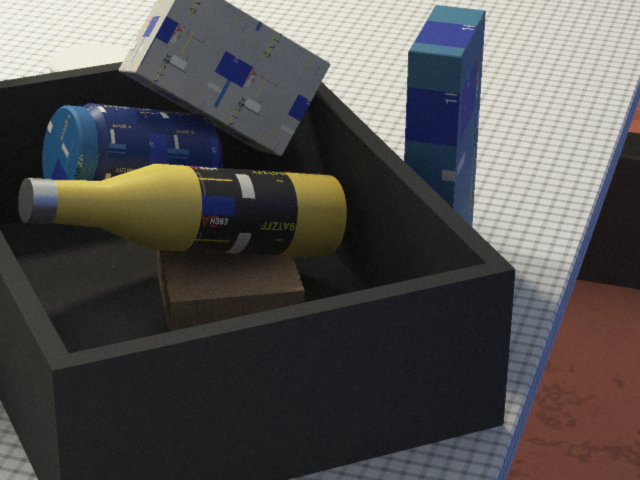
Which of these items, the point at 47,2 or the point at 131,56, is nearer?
the point at 131,56

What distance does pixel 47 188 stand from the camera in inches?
45.82

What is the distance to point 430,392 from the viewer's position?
1.118 meters

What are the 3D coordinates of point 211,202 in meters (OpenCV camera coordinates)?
(-0.075, -0.026, 1.204)

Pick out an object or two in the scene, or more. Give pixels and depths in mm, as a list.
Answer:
- box (446, 104): 1224 mm

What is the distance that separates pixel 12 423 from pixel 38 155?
28.5 centimetres

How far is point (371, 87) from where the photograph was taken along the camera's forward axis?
1622mm

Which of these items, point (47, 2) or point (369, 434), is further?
point (47, 2)

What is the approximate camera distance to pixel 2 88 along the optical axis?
1326mm

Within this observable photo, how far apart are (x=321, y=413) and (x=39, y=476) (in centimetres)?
18.1

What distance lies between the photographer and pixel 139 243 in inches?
47.49

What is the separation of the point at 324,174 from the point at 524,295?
0.585ft

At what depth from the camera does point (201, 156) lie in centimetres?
125.7

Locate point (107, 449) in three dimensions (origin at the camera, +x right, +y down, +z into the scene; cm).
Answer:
(-12.6, 12.4, 103.5)

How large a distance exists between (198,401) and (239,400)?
27 millimetres

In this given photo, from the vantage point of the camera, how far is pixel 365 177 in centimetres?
126.2

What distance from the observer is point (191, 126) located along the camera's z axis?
1.263 m

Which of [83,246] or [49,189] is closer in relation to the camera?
[49,189]
